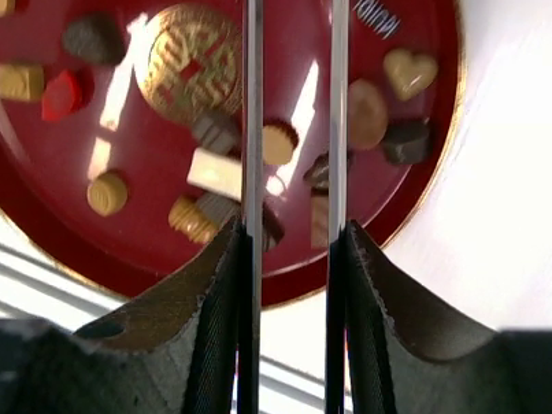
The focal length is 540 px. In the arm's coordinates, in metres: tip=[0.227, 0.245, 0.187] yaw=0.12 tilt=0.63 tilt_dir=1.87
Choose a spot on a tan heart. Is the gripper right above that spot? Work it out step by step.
Tan heart: pixel (410, 73)
Going straight down, the gripper lands at: (336, 124)
Gap right in the picture ≈ 0.040 m
Gap up in the picture ≈ 0.029 m
Picture right, in the arm's axes = (cos(yaw), sin(yaw)) = (cos(0.12), sin(0.12)) = (0.993, 0.120)
Picture up, in the arm's axes = (-sin(yaw), cos(yaw)) = (-0.120, 0.993)
Move = gap right × picture right + gap up × picture up = 0.040 × (0.993, 0.120) + 0.029 × (-0.120, 0.993) = (0.036, 0.034) m
Target = tip + move = (0.227, 0.245) + (0.036, 0.034) = (0.263, 0.279) m
Distance to move = √(0.036² + 0.034²) = 0.050 m
Lined up (within 0.02 m)? 0.050 ≥ 0.02, so no
